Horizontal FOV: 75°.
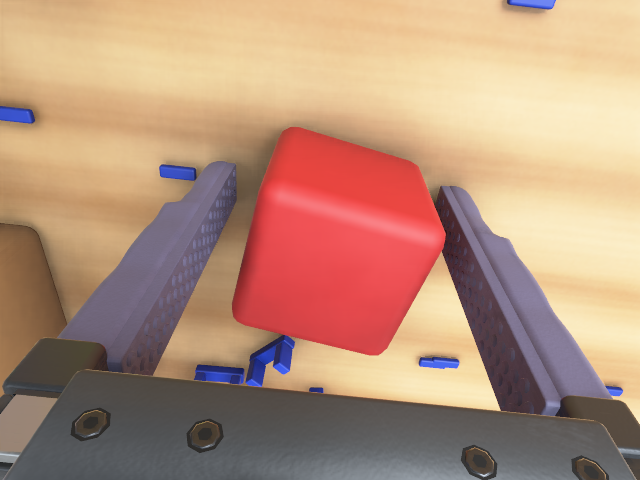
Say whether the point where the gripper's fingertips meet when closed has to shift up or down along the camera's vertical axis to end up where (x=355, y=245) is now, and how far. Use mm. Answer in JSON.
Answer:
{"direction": "down", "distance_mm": 20}

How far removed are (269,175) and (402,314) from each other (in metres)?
0.059

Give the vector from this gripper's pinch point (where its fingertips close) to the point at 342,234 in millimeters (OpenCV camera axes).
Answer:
(0, 17, -54)

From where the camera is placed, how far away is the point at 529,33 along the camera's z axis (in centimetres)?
13.4

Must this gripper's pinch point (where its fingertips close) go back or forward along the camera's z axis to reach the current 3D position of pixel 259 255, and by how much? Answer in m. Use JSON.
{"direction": "back", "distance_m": 0.049}

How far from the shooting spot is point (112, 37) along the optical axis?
0.458 feet

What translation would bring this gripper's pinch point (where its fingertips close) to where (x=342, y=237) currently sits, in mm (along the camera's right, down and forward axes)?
(0, 18, -53)

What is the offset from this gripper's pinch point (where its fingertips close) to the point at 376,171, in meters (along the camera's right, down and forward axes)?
(0.012, -0.003, -0.033)

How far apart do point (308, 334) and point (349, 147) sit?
0.066 meters

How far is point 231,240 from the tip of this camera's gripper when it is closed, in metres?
0.051

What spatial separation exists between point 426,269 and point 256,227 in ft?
0.164

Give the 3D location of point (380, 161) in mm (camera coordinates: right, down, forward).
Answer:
(21, -27, 143)

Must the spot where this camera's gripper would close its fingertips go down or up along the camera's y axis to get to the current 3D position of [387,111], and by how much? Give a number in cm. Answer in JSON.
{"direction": "up", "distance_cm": 2.7}

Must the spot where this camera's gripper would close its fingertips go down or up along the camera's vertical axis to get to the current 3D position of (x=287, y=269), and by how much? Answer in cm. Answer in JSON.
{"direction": "down", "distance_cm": 2.7}

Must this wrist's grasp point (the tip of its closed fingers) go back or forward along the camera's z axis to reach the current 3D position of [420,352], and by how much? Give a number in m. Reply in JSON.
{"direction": "forward", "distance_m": 0.048}

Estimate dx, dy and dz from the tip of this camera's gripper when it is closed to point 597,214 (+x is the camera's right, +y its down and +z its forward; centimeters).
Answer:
(10.6, 0.9, 0.0)

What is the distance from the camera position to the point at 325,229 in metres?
0.112

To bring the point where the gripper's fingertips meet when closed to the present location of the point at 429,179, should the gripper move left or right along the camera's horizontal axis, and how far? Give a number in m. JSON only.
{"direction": "right", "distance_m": 0.036}

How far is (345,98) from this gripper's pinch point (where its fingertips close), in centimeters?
3.7

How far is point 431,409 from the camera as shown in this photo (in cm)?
6.2
